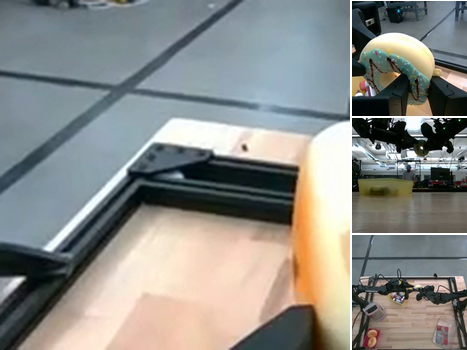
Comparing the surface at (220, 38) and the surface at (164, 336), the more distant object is the surface at (220, 38).
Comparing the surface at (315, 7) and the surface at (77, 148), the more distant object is the surface at (315, 7).
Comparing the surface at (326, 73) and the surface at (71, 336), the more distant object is the surface at (326, 73).
